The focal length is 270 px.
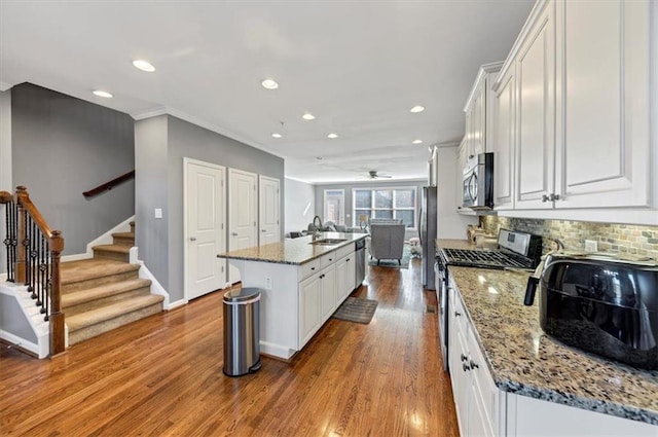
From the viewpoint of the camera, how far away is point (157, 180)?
3.54 metres

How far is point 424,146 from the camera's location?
5156 millimetres

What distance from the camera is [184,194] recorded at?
370 cm

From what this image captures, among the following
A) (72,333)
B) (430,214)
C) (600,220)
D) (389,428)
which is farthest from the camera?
(430,214)

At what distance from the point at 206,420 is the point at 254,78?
8.94 feet

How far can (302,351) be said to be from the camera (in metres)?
2.54

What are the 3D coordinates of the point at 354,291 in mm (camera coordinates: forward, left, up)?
(4344, -403, -1168)

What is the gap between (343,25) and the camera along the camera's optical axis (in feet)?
5.98

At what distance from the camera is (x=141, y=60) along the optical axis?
228 centimetres

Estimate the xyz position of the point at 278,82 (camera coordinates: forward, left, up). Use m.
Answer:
(2.65, 0.50, 1.32)

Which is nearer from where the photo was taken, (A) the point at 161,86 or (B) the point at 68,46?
(B) the point at 68,46

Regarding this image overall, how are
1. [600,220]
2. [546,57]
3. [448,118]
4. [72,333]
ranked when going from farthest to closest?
1. [448,118]
2. [72,333]
3. [546,57]
4. [600,220]

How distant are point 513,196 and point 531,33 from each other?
0.82 m

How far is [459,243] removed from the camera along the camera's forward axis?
3.47 m

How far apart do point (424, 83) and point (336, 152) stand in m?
3.16

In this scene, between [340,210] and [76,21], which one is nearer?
[76,21]

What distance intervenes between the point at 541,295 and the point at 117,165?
18.6 ft

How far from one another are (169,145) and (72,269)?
1.92m

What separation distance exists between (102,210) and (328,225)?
5790 mm

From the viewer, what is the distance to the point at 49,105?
3.67 metres

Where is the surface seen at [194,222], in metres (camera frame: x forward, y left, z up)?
(3.85, 1.90, -0.06)

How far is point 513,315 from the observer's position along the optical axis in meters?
1.13
